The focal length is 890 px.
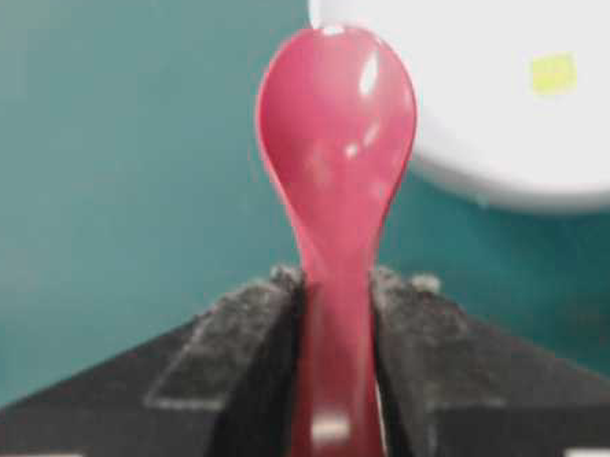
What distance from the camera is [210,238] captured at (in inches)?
12.91

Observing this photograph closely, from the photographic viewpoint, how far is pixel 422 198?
31.8 centimetres

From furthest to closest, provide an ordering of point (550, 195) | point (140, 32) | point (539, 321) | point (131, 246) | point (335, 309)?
point (140, 32) → point (131, 246) → point (539, 321) → point (550, 195) → point (335, 309)

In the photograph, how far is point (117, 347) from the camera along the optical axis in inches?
12.28

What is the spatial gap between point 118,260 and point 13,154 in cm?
7.5

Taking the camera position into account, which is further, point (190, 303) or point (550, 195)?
point (190, 303)

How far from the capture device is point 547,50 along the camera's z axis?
32.6 centimetres

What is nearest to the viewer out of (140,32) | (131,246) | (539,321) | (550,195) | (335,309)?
(335,309)

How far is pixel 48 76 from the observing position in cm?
38.8

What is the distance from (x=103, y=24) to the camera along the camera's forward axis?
39.9 centimetres

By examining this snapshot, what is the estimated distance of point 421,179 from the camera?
0.323 meters

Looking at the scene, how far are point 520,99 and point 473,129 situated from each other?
0.91 inches

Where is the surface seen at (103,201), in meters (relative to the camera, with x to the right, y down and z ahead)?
(-0.077, -0.010, 0.347)

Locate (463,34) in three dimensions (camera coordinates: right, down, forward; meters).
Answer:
(0.058, -0.071, 0.326)

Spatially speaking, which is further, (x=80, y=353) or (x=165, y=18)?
(x=165, y=18)

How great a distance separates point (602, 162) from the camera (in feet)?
0.959

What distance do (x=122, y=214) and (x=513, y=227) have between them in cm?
14.5

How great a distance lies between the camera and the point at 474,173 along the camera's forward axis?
0.240 metres

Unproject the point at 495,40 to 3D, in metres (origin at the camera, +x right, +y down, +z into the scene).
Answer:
(0.070, -0.069, 0.327)

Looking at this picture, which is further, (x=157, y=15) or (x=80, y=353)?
(x=157, y=15)

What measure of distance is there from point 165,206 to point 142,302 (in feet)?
0.132

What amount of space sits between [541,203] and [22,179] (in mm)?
210

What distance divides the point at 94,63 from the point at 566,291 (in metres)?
0.220
